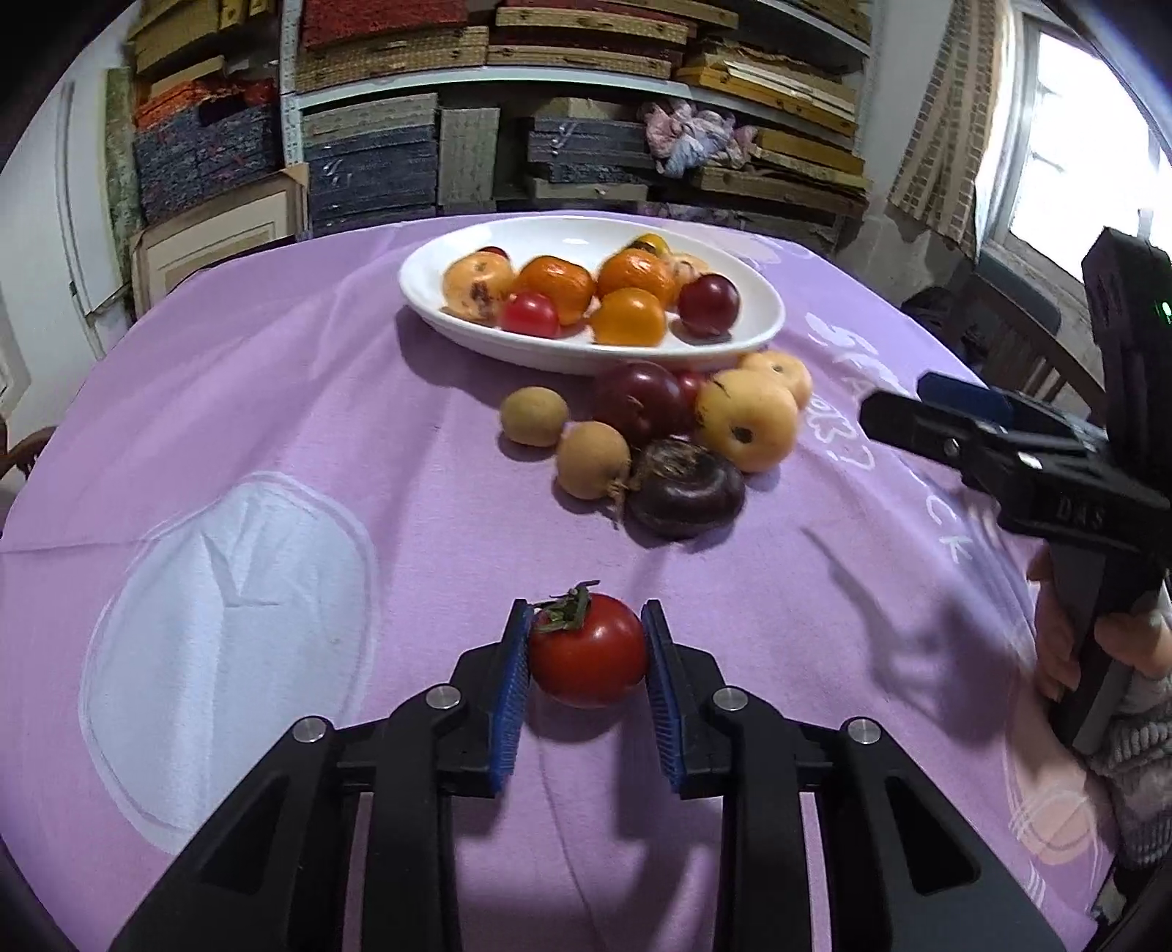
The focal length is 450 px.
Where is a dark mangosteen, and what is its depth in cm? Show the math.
Location: (685, 488)
Endpoints: (631, 478), (741, 506)
Apparent size = sqrt((741 - 631)^2 + (506 - 478)^2) = 114 px
True size: about 4.2 cm
Distance from the camera = focal length * true size / apparent size = 450 * 4.2 / 114 = 16.6 cm
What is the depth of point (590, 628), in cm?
9.9
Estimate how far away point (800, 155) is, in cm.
103.8
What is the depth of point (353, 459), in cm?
17.9
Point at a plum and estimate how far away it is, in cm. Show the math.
Location: (642, 396)
Endpoints: (593, 417), (681, 389)
Apparent size = sqrt((681 - 593)^2 + (417 - 389)^2) = 92 px
True size: about 3.7 cm
Distance from the camera = focal length * true size / apparent size = 450 * 3.7 / 92 = 18.1 cm
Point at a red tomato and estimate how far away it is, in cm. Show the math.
Location: (588, 649)
Endpoints: (534, 621), (641, 679)
Apparent size = sqrt((641 - 534)^2 + (679 - 621)^2) = 122 px
True size: about 2.9 cm
Distance from the camera = focal length * true size / apparent size = 450 * 2.9 / 122 = 10.7 cm
